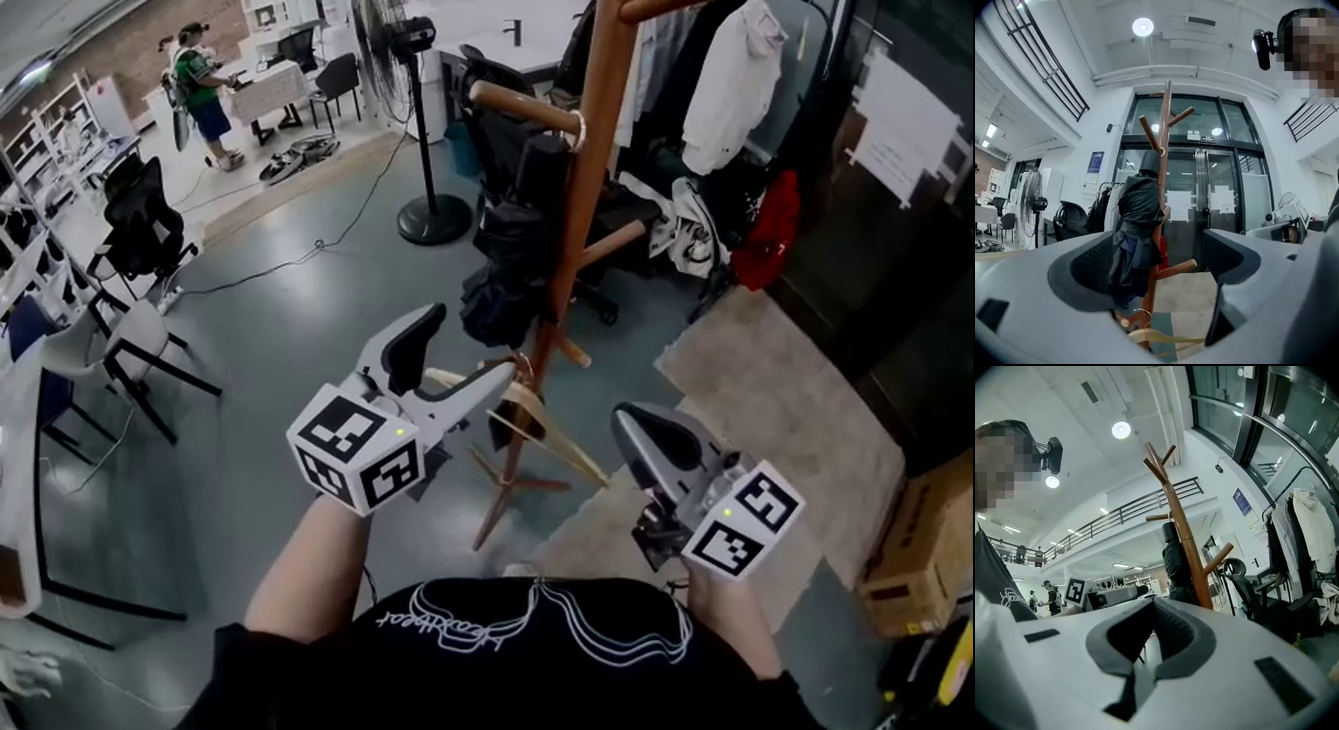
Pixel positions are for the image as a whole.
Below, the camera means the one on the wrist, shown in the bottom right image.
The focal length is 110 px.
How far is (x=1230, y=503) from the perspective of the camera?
185.8 centimetres

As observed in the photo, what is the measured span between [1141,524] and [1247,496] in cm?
232.5

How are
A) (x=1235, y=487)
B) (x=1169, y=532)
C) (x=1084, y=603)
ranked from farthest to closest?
1. (x=1235, y=487)
2. (x=1169, y=532)
3. (x=1084, y=603)

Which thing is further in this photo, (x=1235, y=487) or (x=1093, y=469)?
(x=1093, y=469)

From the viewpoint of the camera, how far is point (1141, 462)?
3484 millimetres

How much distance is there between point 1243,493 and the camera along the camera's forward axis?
1348 mm

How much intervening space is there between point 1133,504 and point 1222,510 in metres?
2.540

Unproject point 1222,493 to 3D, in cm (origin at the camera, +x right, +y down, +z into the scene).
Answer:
(142.9, -117.1, 197.4)

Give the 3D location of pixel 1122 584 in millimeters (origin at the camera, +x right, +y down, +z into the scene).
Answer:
(-1088, 1141, 3219)

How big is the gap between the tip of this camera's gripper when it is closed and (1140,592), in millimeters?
129

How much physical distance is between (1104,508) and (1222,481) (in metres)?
4.664

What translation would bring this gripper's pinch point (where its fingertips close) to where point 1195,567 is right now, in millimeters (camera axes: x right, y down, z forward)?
(94, -8, 122)

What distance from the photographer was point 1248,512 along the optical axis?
1.427m

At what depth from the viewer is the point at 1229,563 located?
77.2cm

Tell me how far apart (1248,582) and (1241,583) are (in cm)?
5.8

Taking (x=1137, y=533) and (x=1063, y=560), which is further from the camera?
(x=1063, y=560)

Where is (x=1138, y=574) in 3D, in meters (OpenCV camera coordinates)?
(-1.097, 1.561, 6.118)

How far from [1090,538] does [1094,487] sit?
7.061 feet

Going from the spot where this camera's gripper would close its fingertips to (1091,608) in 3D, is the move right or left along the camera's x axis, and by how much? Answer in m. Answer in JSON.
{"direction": "left", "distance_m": 0.132}

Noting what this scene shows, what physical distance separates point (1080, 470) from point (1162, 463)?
189.14 inches

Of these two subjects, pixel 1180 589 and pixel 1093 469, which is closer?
pixel 1180 589

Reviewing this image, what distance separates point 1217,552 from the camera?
2.548 meters

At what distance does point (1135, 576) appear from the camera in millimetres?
6150

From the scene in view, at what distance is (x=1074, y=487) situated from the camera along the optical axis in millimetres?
3496

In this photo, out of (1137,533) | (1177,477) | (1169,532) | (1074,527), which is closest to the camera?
(1169,532)

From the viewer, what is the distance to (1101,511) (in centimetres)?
464.8

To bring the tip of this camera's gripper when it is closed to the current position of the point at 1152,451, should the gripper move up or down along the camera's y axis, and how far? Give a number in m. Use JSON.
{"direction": "up", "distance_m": 0.458}
